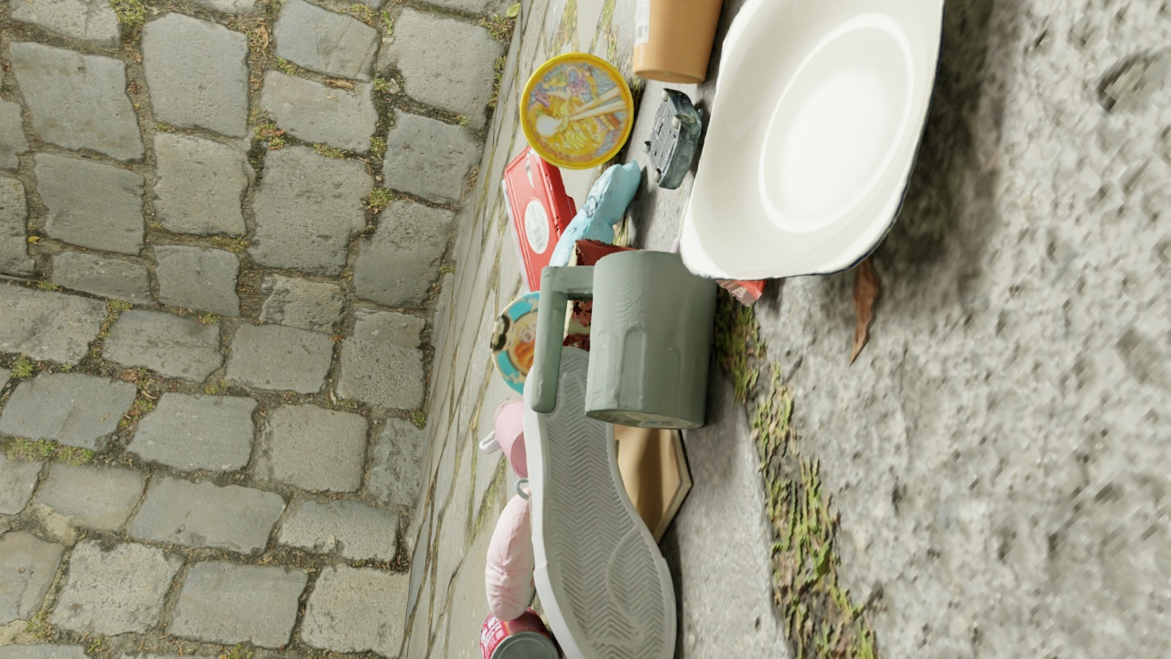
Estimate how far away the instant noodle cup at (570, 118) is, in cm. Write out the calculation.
Edge pixels: (576, 52), (576, 169)
Real size: about 12.9 cm
Size in the image = 169 - 52 = 117 px
Focal length: about 840 px
Distance = focal length * real size / size in the image = 840 * 12.9 / 117 = 92.6 cm
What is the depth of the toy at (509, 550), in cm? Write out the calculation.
Edge pixels: (510, 499), (510, 621)
Real size: about 11.8 cm
Size in the image = 621 - 499 = 122 px
Distance = focal length * real size / size in the image = 840 * 11.8 / 122 = 81.2 cm
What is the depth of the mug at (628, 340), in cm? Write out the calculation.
Edge pixels: (535, 340), (711, 340)
Real size: about 11.7 cm
Size in the image = 711 - 535 = 176 px
Distance = focal length * real size / size in the image = 840 * 11.7 / 176 = 55.8 cm
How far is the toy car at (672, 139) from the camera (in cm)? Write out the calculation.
Edge pixels: (688, 97), (657, 183)
Real size: about 7.1 cm
Size in the image = sqrt((688 - 657)^2 + (183 - 97)^2) = 91 px
Distance = focal length * real size / size in the image = 840 * 7.1 / 91 = 65.5 cm
